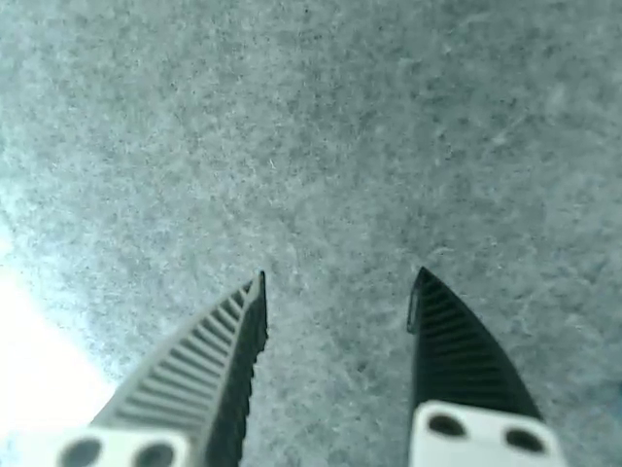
How much distance separates the camera from the spot at (291, 79), in meters? -> 0.179 m
How much distance separates the camera from the spot at (316, 404), in meters? -> 0.211 m
How much distance separates the camera from the spot at (428, 231), in meters? -> 0.194 m
